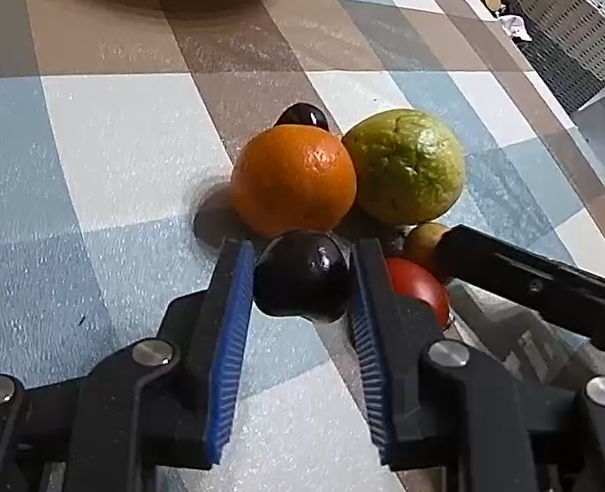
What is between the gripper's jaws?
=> A shiny, dark round fruit
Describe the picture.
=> A black gripper with blue-lined jaws is around a dark round fruit, near an orange, a green fruit and a red one on a checked tablecloth.
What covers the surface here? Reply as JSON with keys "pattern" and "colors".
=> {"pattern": "checked", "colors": ["white", "blue", "brown"]}
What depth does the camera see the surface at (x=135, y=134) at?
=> About 19.8cm
